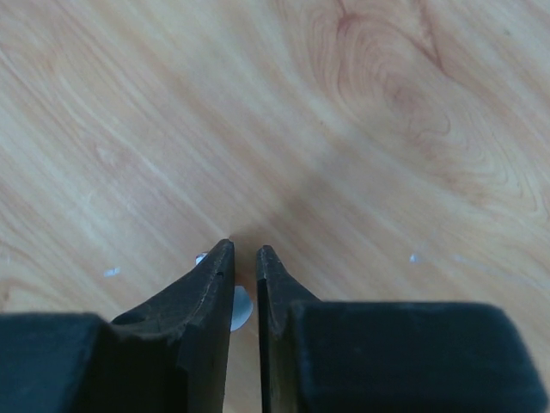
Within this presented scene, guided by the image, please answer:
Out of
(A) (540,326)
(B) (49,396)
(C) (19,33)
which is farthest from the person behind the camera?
(A) (540,326)

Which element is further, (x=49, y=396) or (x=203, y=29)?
(x=203, y=29)

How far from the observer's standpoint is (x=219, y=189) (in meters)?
0.150

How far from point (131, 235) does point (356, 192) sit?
0.094 metres

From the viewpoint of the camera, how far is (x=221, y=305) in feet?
0.351

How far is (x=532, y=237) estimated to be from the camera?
16.1 cm

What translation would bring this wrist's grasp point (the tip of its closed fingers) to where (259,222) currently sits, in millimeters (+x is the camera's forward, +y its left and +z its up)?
(3, -6, 11)

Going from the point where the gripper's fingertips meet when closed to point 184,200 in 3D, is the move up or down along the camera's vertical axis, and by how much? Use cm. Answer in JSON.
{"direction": "up", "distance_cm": 1.9}

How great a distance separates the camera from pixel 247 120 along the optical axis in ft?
0.490

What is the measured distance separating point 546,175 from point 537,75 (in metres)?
0.042

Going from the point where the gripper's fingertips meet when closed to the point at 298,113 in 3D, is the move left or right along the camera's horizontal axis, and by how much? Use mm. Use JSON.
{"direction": "right", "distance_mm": 22}

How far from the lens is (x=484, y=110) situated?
6.13 inches

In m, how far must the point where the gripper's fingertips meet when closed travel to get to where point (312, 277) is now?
0.031

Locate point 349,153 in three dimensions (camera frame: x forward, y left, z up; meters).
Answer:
(0.153, -0.030, 0.022)

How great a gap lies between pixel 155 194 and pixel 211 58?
0.060 metres

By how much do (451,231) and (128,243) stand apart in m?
0.135

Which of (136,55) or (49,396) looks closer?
(49,396)

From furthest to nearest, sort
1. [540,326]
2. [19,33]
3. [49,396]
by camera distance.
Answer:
[540,326]
[19,33]
[49,396]

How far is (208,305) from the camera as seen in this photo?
0.085 meters

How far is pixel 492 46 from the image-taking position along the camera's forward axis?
15.4 centimetres

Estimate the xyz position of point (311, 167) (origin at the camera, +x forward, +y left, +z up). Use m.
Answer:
(0.152, -0.015, 0.016)

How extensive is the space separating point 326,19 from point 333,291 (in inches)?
4.38

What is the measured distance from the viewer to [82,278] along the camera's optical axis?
0.149 m

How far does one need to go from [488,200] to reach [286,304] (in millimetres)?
118

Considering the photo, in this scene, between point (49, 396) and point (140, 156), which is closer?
point (49, 396)

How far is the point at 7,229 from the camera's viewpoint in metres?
0.145

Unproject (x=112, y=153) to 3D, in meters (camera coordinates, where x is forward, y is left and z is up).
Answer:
(0.146, 0.066, 0.021)
